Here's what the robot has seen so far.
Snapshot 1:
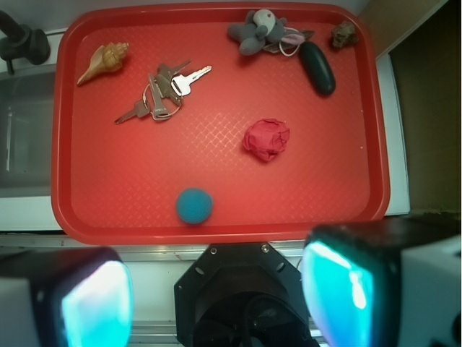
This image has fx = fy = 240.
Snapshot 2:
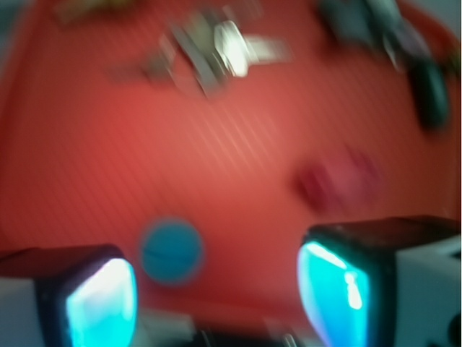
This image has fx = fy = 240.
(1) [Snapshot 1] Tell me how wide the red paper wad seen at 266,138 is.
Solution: 1.8 in, roughly.
